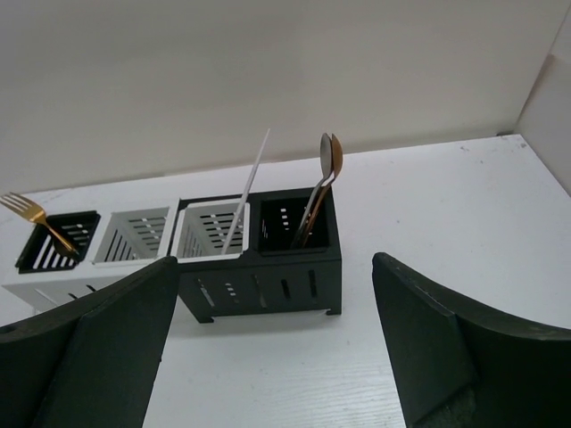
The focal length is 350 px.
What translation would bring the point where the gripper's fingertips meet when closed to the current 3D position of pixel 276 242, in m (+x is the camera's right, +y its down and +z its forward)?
(-0.010, 0.016, 0.324)

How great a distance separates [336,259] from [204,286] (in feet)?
0.486

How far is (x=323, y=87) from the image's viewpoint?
559 millimetres

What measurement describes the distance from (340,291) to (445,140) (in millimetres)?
416

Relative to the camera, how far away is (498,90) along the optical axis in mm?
584

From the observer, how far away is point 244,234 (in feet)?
1.258

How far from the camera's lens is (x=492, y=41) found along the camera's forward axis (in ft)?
1.704

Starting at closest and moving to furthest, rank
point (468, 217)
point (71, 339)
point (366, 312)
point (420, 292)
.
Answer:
1. point (71, 339)
2. point (420, 292)
3. point (366, 312)
4. point (468, 217)

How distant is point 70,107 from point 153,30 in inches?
7.69

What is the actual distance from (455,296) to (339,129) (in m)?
0.560

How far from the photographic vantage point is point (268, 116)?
59.3 cm

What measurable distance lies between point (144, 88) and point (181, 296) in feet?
1.089

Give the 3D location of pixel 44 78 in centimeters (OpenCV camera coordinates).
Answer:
(-35.8, -20.3, 51.4)

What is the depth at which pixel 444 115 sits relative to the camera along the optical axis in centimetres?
61.5

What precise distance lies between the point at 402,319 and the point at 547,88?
63.0 centimetres

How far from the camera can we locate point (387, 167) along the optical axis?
0.614m

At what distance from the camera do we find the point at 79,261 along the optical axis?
388 millimetres

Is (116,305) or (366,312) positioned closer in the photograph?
(116,305)

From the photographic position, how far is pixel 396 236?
51.8 cm

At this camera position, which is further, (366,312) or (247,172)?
(247,172)

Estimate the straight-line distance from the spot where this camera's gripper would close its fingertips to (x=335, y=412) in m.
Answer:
0.306

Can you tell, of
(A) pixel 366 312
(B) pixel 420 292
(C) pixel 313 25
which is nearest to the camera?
(B) pixel 420 292

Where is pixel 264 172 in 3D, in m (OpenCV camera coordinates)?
(-0.041, -0.080, 0.642)

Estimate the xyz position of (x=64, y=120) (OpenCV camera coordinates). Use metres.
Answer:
(-0.363, -0.156, 0.569)

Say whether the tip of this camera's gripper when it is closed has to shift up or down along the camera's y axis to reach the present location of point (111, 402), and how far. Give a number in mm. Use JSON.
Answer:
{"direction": "down", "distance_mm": 30}

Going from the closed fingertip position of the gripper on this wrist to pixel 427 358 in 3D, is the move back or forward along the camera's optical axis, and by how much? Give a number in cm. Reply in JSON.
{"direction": "back", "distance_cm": 5.9}

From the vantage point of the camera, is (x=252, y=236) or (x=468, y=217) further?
(x=468, y=217)
